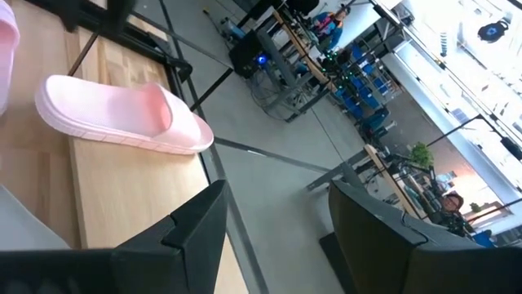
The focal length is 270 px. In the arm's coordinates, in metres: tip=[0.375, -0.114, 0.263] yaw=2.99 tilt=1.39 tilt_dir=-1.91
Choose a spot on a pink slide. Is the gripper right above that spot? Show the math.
Pink slide: at (122, 114)
Where the gripper would land: below the picture
Offset right in the picture ≈ -0.072 m
Offset up in the picture ≈ 0.232 m
Picture right, in the arm's axes = (cos(yaw), sin(yaw)) = (cos(2.99), sin(2.99)) = (-0.989, 0.151)
Picture up, in the arm's axes = (-sin(yaw), cos(yaw)) = (-0.151, -0.989)
Move = offset right × picture right + offset up × picture up = -0.072 × (-0.989, 0.151) + 0.232 × (-0.151, -0.989) = (0.036, -0.240) m
Target = tip + move = (0.375, -0.114) + (0.036, -0.240) = (0.411, -0.354) m
Distance to move = √(0.036² + (-0.240)²) = 0.243 m
Lined up (within 0.02 m)? 0.243 ≥ 0.02, so no
